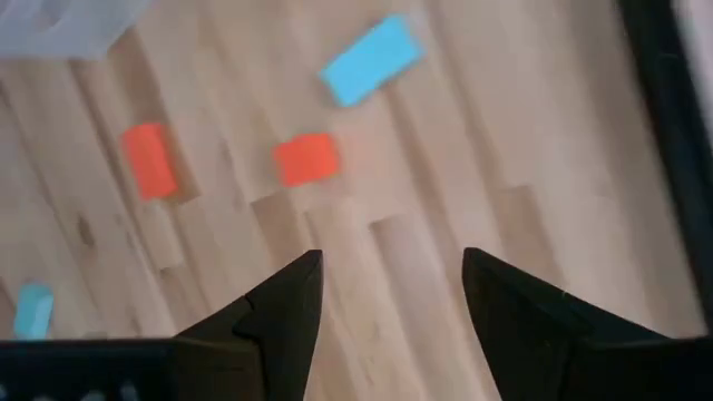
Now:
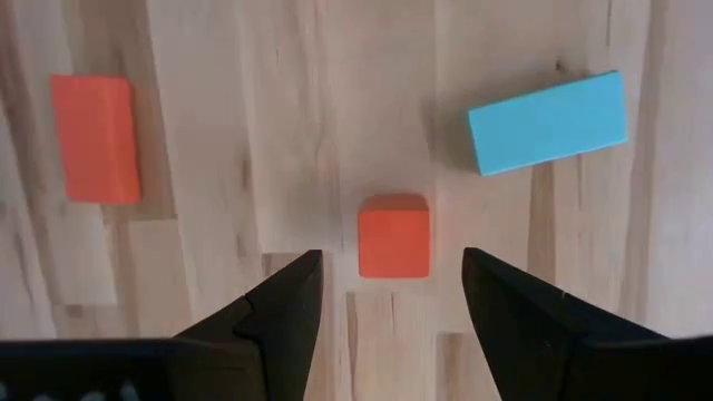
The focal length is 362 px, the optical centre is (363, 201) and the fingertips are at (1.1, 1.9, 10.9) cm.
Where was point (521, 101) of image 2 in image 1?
[350, 52]
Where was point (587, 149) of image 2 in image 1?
[400, 66]
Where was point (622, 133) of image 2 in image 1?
[414, 48]
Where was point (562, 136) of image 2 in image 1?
[380, 63]
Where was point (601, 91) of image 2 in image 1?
[391, 29]
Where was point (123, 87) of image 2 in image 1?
[154, 127]
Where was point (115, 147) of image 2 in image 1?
[157, 160]
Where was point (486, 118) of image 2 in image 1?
[336, 70]
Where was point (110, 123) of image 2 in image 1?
[151, 148]
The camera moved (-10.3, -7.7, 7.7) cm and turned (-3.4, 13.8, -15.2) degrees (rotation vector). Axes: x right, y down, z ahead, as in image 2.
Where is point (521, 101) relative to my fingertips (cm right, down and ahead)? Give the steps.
Match in image 1: (350, 52)
Lens distortion: small
With the camera's turn undone = (350, 52) rotated by (3.4, -13.8, 15.2) degrees = (305, 12)
Shift in x = 305 − 521 = -216 px
Pixels from centre = 305 − 363 = -58 px
Depth = (focal length × move right − pixels from centre × move ahead) ÷ shift = (362 × (-10.3) − (-58) × 7.7) ÷ (-216) = (-3728.6 − (-446.6)) ÷ (-216) = -3282 ÷ (-216) = 15.2 cm
Right of the camera = (x − centre x) × depth ÷ focal length = (521 − 363) × 15.2 ÷ 362 = 6.6 cm
Down from the camera = (y − centre y) × depth ÷ focal length = (101 − 201) × 15.2 ÷ 362 = -4.2 cm
Offset = (right, down, depth) − fingertips = (6.6, -4.2, 15.2) − (1.1, 1.9, 10.9) = (5.5, -6.1, 4.3) cm
If I closed now, would that point be between the fingertips? no
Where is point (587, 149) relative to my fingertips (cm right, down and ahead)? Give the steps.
Match in image 1: (400, 66)
Lens distortion: small
With the camera's turn undone = (400, 66) rotated by (3.4, -13.8, 15.2) degrees = (351, 45)
Shift in x = 351 − 587 = -236 px
Pixels from centre = 351 − 363 = -12 px
Depth = (focal length × move right − pixels from centre × move ahead) ÷ shift = (362 × (-10.3) − (-12) × 7.7) ÷ (-236) = (-3728.6 − (-92.4)) ÷ (-236) = -3636.2 ÷ (-236) = 15.4 cm
Right of the camera = (x − centre x) × depth ÷ focal length = (587 − 363) × 15.4 ÷ 362 = 9.5 cm
Down from the camera = (y − centre y) × depth ÷ focal length = (149 − 201) × 15.4 ÷ 362 = -2.2 cm
Offset = (right, down, depth) − fingertips = (9.5, -2.2, 15.4) − (1.1, 1.9, 10.9) = (8.4, -4.1, 4.5) cm
If I closed now, would that point be between the fingertips? no
